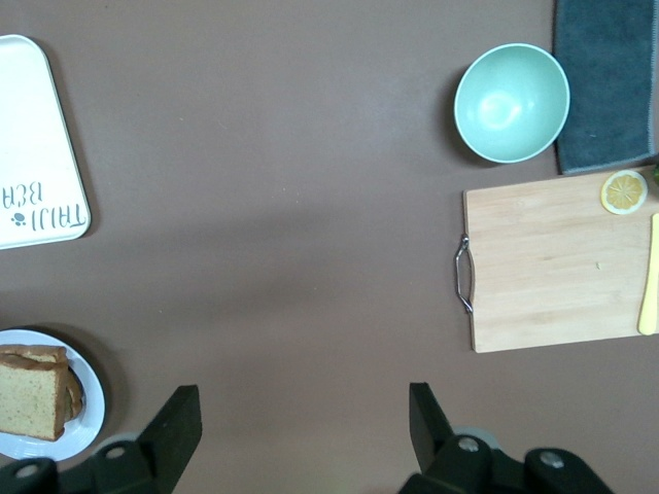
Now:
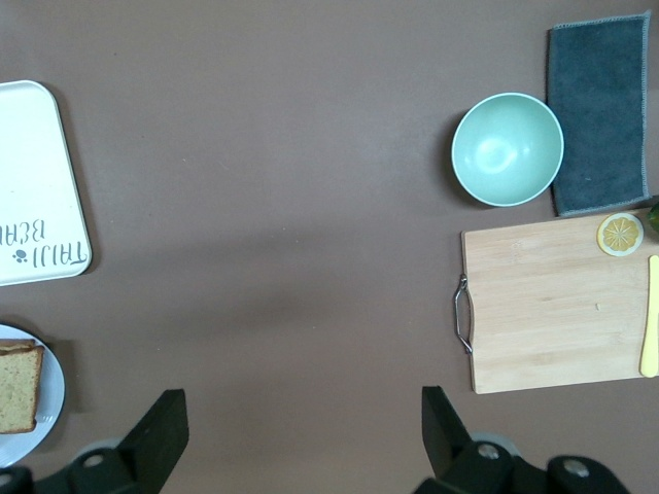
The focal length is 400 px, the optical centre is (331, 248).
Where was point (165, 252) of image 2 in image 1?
[164, 214]
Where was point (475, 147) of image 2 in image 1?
[478, 103]
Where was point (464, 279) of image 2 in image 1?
[466, 239]
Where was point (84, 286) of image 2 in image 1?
[85, 250]
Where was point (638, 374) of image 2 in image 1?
[637, 332]
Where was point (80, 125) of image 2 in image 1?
[74, 82]
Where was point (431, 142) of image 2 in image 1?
[434, 98]
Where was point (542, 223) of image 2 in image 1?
[545, 181]
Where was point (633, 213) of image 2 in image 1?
[638, 170]
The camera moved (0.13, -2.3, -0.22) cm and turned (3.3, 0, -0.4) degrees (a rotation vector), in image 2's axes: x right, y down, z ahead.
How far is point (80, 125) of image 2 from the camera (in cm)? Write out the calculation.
In image 1: (74, 82)
Lens distortion: small
Corrected for the turn = (74, 82) rotated by (-3.3, 0, 0.4) degrees = (81, 107)
Disparity in y = 107 - 125 = -18 px
Pixels from centre = 107 - 248 = -141 px
Depth = (focal length · move down - pixels from centre · move ahead) / disparity = (400 · (-2.3) - (-141) · (-0.22)) / (-18) = (-920 - 31.02) / (-18) = -951.02 / (-18) = 52.8 cm
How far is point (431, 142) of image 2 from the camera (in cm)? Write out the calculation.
In image 1: (434, 98)
Lens distortion: small
Corrected for the turn = (434, 98) rotated by (-3.3, 0, 0.4) degrees = (433, 124)
Disparity in y = 124 - 142 = -18 px
Pixels from centre = 124 - 248 = -124 px
Depth = (focal length · move down - pixels from centre · move ahead) / disparity = (400 · (-2.3) - (-124) · (-0.22)) / (-18) = (-920 - 27.28) / (-18) = -947.28 / (-18) = 52.6 cm
